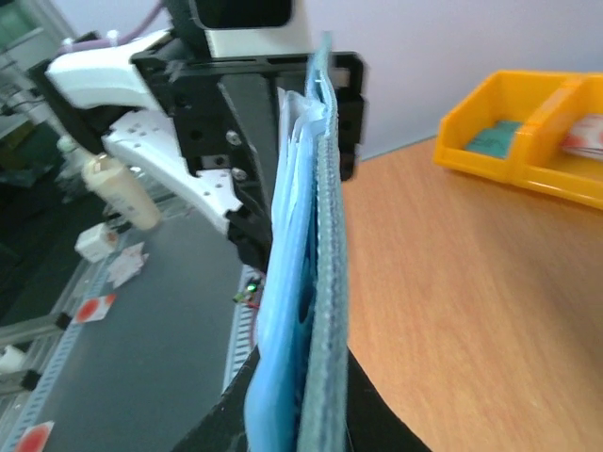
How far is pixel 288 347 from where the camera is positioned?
0.220ft

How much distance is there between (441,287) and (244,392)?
42.7 centimetres

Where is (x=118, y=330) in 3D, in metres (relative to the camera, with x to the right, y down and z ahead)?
(-0.309, 0.183, 0.630)

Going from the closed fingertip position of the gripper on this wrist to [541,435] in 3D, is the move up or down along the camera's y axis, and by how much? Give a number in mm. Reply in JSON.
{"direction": "down", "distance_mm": 148}

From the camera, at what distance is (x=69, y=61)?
1.266ft

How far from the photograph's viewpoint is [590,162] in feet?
1.577

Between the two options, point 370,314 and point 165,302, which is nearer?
point 370,314

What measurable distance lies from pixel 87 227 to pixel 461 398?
350.8 cm

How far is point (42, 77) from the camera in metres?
0.402

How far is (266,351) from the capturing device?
0.223 feet

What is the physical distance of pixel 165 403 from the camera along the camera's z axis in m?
0.488

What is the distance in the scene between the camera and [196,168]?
0.213 m

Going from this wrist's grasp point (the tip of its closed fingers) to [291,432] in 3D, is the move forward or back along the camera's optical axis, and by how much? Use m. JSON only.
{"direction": "back", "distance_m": 0.037}

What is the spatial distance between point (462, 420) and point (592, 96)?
0.464 meters

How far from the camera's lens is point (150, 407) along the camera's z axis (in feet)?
1.616

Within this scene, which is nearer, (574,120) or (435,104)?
(574,120)

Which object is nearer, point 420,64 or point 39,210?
point 420,64

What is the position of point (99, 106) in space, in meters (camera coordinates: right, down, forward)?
(-0.240, -0.140, 0.443)

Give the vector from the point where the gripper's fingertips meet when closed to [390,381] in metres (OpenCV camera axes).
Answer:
(0.098, 0.136, 0.300)

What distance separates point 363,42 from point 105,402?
69.3 centimetres

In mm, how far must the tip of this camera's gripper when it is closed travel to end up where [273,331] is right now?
30

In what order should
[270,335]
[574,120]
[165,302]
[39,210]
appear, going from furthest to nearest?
[39,210] > [165,302] > [574,120] > [270,335]

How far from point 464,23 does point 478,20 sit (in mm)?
22

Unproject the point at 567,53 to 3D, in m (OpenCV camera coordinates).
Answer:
(0.464, -0.294, 0.633)

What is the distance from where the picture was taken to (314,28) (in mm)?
612

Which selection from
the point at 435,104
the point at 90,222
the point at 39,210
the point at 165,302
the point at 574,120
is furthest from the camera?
the point at 39,210

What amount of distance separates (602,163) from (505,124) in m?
0.158
